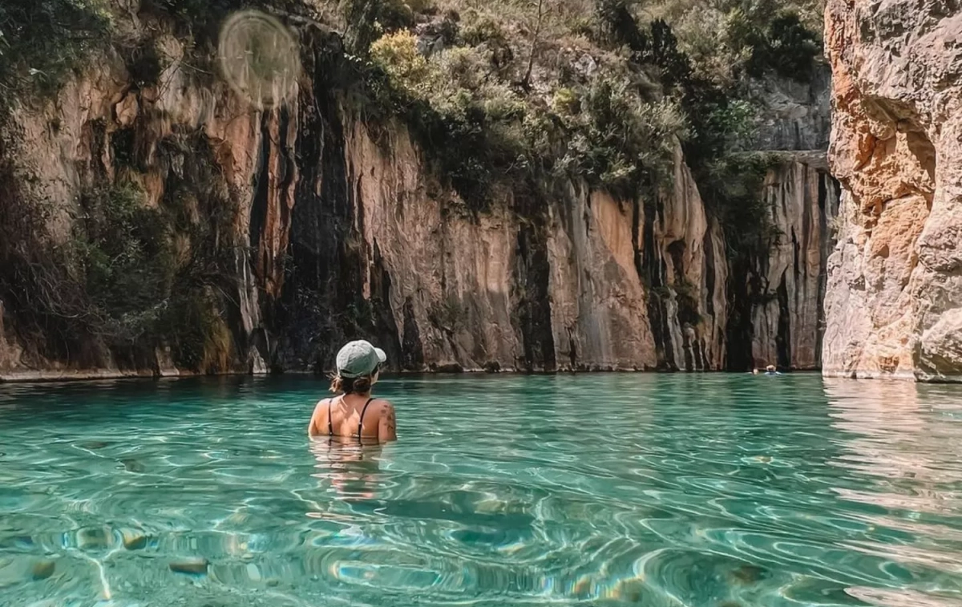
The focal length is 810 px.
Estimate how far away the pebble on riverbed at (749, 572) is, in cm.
287.3
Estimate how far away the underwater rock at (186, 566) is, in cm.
295.7
